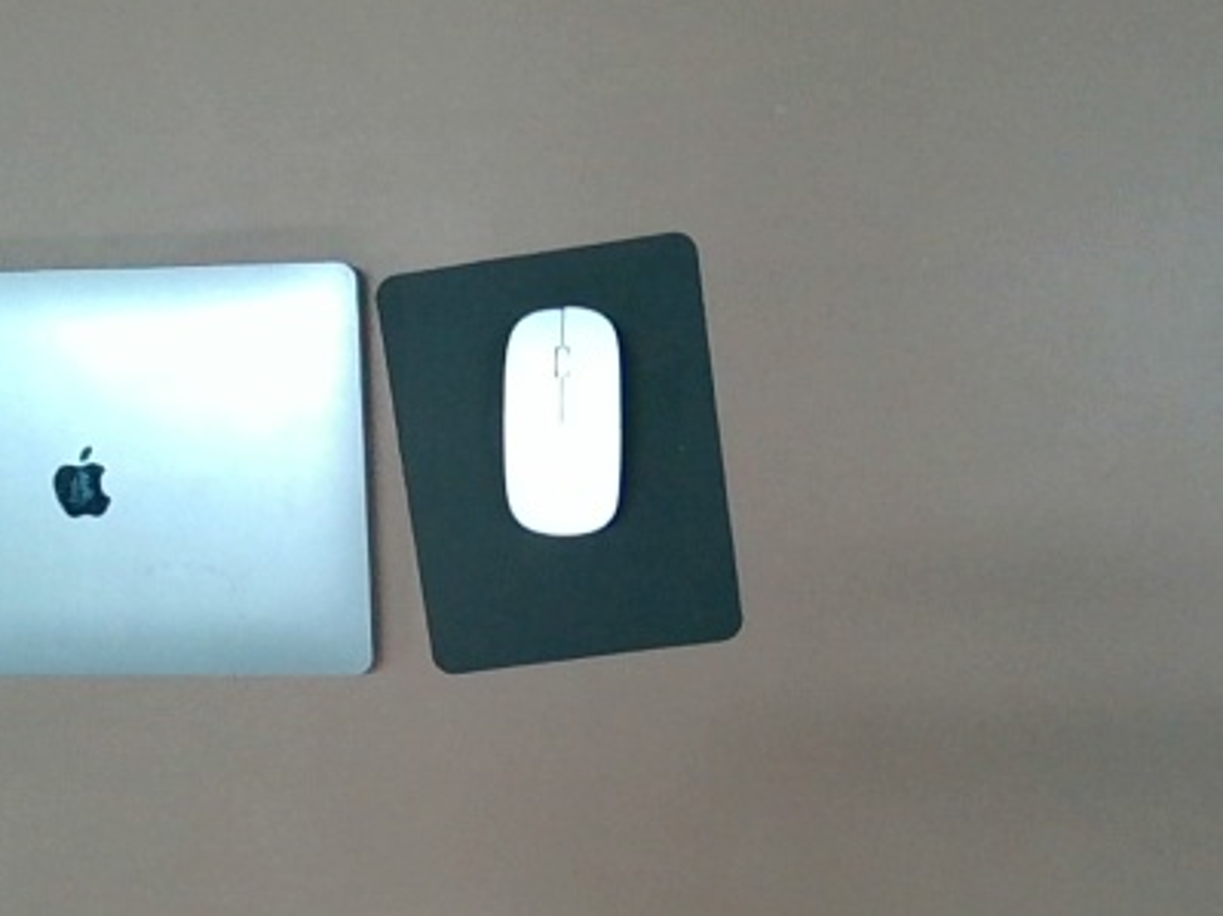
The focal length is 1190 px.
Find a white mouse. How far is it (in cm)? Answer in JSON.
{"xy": [562, 353], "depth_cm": 58.6}
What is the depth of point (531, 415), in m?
0.590
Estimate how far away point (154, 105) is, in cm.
59.6
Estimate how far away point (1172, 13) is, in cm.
56.6
